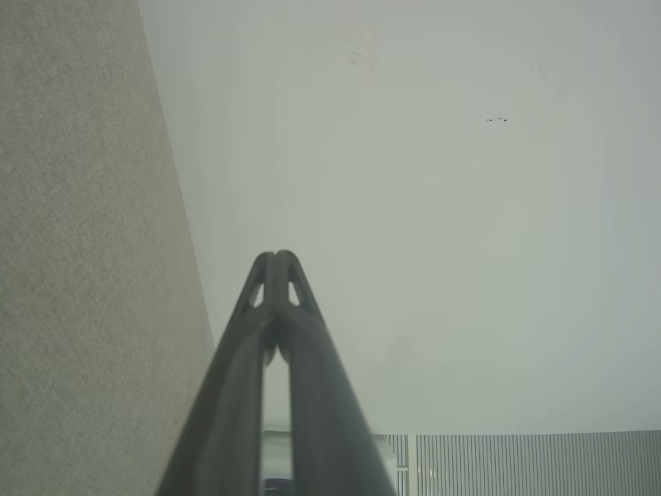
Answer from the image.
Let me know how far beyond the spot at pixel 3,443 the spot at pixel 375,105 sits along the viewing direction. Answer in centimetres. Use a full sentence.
From the viewpoint, the spot at pixel 375,105 is farther than the spot at pixel 3,443 by approximately 42.2 cm.
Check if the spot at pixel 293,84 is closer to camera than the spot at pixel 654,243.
Yes.
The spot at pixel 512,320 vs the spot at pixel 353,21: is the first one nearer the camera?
No.
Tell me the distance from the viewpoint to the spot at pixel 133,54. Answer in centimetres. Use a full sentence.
Judging by eye, the spot at pixel 133,54 is 24.5 cm from the camera.
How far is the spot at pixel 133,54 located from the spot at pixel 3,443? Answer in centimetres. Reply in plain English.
Straight-line distance, the spot at pixel 133,54 to the spot at pixel 3,443: 27.0 cm.
